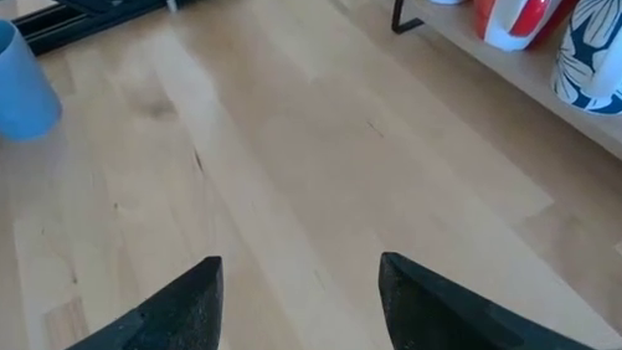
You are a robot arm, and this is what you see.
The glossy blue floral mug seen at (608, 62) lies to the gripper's right.
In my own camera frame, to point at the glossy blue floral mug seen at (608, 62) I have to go up.
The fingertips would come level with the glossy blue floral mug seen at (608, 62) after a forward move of 0.193 meters.
